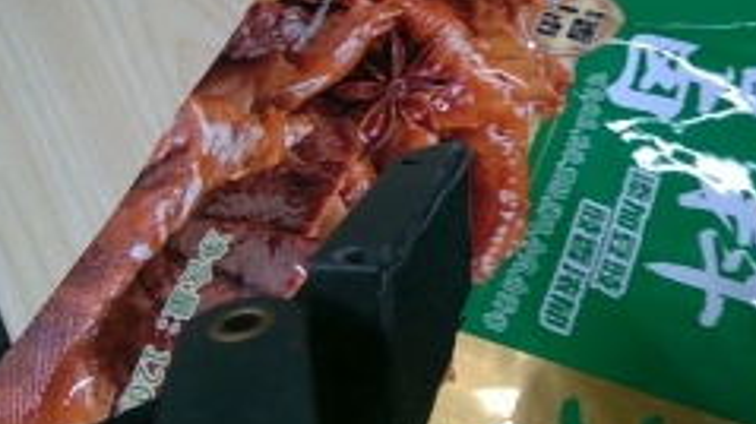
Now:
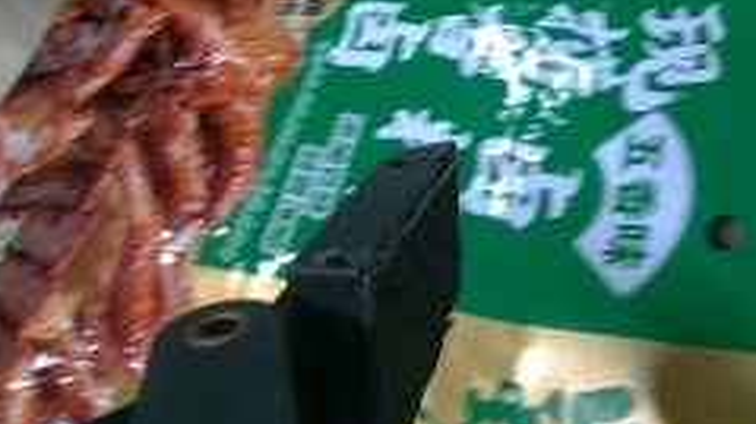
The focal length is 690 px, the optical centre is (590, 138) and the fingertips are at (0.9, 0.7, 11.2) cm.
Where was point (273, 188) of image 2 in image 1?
[548, 247]
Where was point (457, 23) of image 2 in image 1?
out of view
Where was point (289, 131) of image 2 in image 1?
[562, 179]
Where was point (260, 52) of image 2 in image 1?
[518, 74]
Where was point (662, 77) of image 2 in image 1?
out of view
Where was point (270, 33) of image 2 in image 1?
[529, 53]
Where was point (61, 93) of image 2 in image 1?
[268, 86]
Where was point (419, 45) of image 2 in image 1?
[720, 98]
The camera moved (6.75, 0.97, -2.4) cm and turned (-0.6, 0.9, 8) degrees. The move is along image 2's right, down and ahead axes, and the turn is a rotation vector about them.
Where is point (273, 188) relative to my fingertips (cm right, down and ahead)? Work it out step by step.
Same point in image 1: (548, 247)
Lens distortion: small
With the camera's turn undone = (548, 247) rotated by (0.6, -0.9, -8) degrees = (552, 245)
Parallax in x = 552 - 273 = 279 px
Pixels from centre = 552 - 590 = -38 px
Depth = (focal length · move right - pixels from centre · move ahead) / parallax = (690 · 6.75 - (-38) · (-2.4)) / 279 = (4657.5 - 91.2) / 279 = 4566.3 / 279 = 16.4 cm
Right of the camera = (x - centre x) · depth / focal length = (273 - 590) · 16.4 / 690 = -7.5 cm
Down from the camera = (y - centre y) · depth / focal length = (188 - 138) · 16.4 / 690 = 1.2 cm
Offset = (right, down, depth) - fingertips = (-7.5, 1.2, 16.4) - (0.9, 0.7, 11.2) = (-8.4, 0.5, 5.2) cm
Between the fingers? no
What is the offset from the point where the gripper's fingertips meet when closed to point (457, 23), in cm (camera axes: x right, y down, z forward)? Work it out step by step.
Same point in image 1: out of view, so can't triangulate
Depth ≈ 17.5 cm
Right of the camera = (x - centre x) · depth / focal length = (457 - 590) · 17.5 / 690 = -3.4 cm
Down from the camera = (y - centre y) · depth / focal length = (23 - 138) · 17.5 / 690 = -2.9 cm
Offset = (right, down, depth) - fingertips = (-3.4, -2.9, 17.5) - (0.9, 0.7, 11.2) = (-4.3, -3.6, 6.3) cm
Between the fingers? no
